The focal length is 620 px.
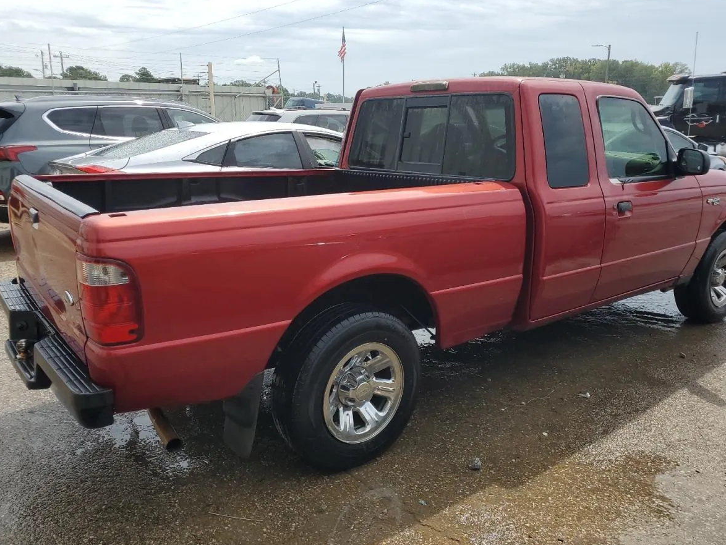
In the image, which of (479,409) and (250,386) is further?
(479,409)

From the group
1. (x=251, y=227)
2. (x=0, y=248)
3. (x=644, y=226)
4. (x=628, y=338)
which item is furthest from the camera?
(x=0, y=248)

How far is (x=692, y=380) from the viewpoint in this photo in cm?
435

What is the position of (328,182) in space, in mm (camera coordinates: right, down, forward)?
(-278, -721, 4971)

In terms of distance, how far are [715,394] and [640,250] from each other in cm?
107

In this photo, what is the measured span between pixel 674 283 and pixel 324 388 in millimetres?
3360

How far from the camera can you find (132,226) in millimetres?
2353

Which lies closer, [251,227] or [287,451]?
[251,227]

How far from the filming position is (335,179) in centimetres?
497

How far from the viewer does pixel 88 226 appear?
2332mm

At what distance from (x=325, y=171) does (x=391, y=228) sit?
204 cm

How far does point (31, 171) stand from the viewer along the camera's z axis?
24.9 ft

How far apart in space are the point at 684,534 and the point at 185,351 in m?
2.30

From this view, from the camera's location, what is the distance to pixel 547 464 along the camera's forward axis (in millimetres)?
3293

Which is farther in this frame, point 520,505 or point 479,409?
point 479,409

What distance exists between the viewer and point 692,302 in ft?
17.6

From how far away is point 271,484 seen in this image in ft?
10.2

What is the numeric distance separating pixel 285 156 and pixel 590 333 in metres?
3.75

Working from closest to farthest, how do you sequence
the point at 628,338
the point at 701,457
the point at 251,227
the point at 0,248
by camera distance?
the point at 251,227
the point at 701,457
the point at 628,338
the point at 0,248

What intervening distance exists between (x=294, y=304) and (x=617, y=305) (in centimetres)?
435

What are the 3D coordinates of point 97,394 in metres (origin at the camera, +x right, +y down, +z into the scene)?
(-1.02, 0.47, 2.41)

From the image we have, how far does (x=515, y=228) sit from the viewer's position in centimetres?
355

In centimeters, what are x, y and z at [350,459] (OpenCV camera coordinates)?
(-6, 95, 317)
